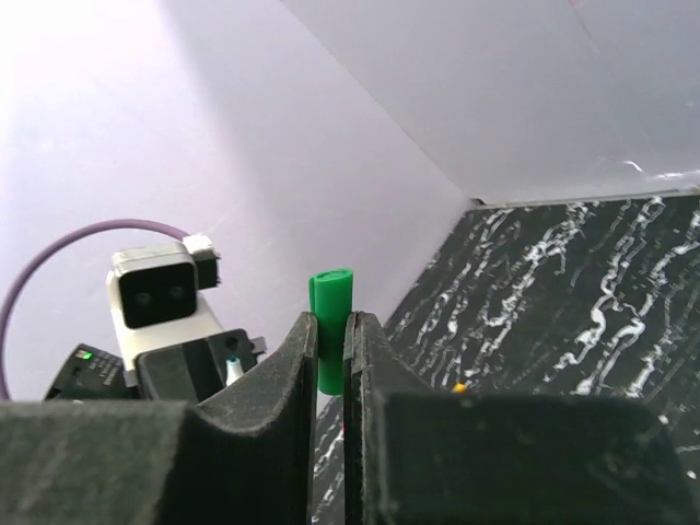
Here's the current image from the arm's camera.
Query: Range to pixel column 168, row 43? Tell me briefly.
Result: Pixel column 168, row 43 has a depth from the camera of 0.711 metres.
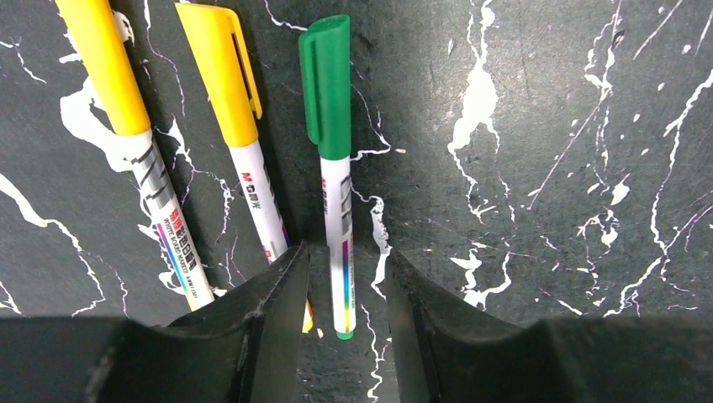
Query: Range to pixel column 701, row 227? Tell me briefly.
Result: Pixel column 701, row 227 has a depth from the camera of 0.142 metres.
